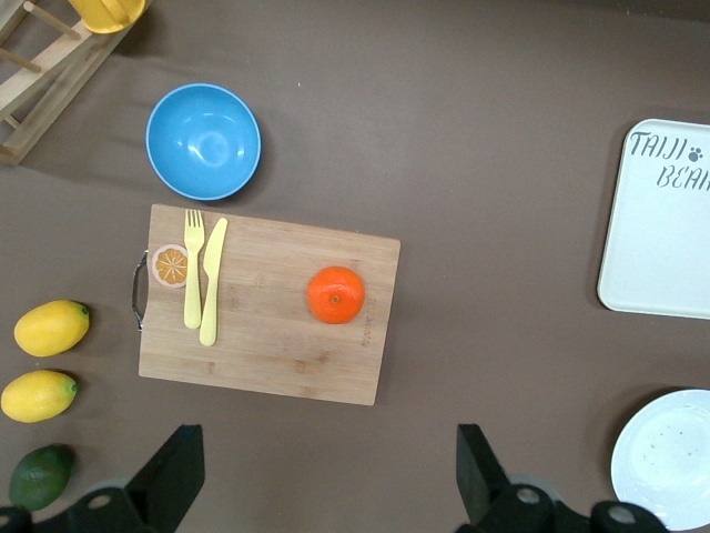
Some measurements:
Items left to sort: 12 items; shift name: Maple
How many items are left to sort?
12 items
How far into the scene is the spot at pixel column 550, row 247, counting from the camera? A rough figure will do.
600 millimeters
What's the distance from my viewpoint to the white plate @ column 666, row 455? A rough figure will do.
656 millimeters
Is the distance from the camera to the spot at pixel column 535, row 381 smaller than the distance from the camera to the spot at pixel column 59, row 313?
No
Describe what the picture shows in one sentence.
A grey-brown tabletop seen from above holds a wooden cutting board with fruit and yellow cutlery on it, surrounded by a blue bowl, more fruit, white dishes and part of a wooden rack, with black gripper fingers at the bottom edge.
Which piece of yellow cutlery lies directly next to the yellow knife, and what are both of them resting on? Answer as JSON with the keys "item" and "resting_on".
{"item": "yellow fork", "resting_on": "wooden cutting board"}
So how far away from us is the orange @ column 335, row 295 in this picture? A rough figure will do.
525 millimeters
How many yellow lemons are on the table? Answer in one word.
Two
